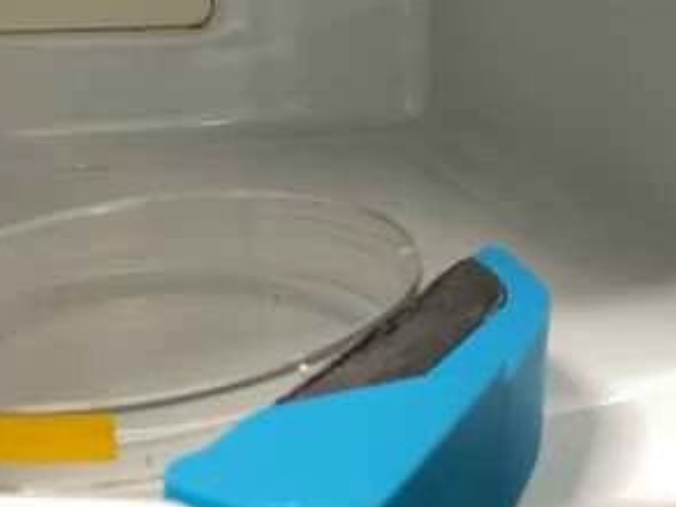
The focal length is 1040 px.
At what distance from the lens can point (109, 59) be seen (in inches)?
14.52

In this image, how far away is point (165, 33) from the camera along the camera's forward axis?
1.215ft

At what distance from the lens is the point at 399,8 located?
38.4 cm

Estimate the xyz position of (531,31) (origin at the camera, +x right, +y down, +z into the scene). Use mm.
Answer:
(59, -69, 315)

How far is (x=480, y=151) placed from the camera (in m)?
0.342

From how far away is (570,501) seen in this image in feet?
0.507

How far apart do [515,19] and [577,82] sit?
4.6cm

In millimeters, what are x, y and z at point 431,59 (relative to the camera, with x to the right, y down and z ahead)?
(36, -75, 397)

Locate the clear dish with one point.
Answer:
(140, 299)

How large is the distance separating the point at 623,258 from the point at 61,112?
0.213 metres

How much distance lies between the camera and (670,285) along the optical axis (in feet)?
0.736

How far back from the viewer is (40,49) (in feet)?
1.191

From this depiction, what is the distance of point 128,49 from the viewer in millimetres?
369
